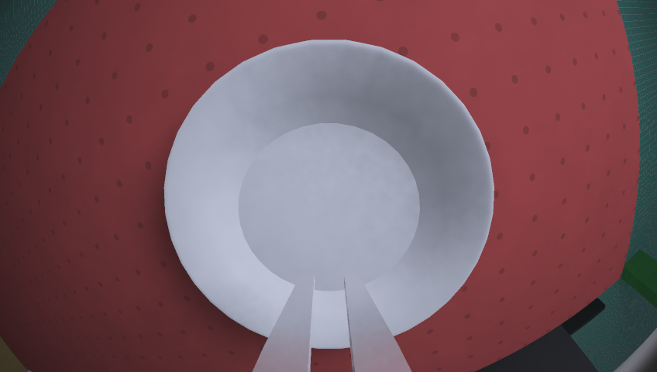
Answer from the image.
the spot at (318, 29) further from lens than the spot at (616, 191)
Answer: nope
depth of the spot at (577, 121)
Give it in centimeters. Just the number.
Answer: 15.3
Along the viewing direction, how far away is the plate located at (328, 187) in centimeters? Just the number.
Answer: 16.7
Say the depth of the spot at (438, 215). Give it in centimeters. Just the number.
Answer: 16.7
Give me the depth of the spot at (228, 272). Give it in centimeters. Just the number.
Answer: 17.6
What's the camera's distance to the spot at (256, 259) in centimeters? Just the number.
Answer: 18.2
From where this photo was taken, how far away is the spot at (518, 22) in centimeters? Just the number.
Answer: 13.4
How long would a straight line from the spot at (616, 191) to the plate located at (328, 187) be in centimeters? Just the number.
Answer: 30.2
